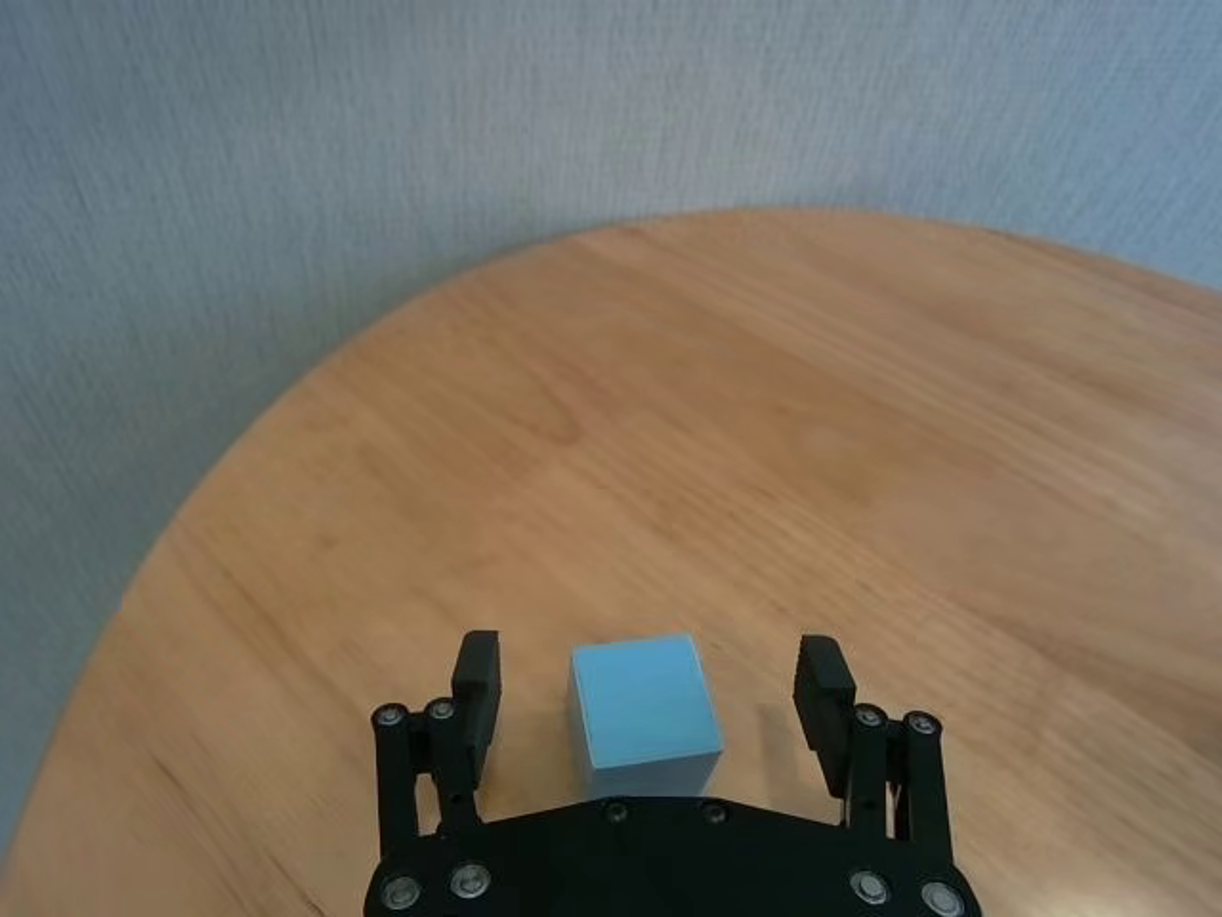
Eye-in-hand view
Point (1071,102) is 5.0 cm above the table.
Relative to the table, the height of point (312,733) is 0.0 cm.
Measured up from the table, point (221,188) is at 3.2 cm.
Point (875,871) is 7.7 cm above the table.
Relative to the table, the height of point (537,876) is 7.4 cm.
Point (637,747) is 3.1 cm above the table.
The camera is 18.9 cm above the table.
